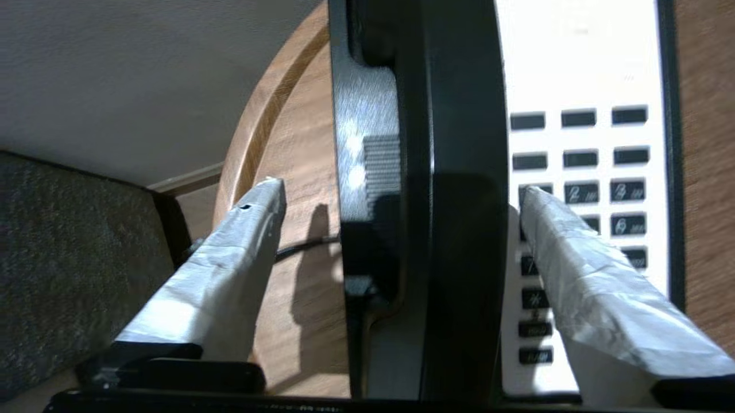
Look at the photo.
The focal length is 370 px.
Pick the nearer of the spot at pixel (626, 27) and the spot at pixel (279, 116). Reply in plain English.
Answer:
The spot at pixel (626, 27) is closest.
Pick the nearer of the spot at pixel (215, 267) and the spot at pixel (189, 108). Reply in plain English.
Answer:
The spot at pixel (215, 267) is closest.
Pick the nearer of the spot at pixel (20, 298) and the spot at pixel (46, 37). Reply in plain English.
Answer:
The spot at pixel (46, 37) is closest.
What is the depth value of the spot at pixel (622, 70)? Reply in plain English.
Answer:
I'd say 15 cm.
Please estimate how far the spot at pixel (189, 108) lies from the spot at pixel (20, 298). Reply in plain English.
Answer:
Close to 28 cm.
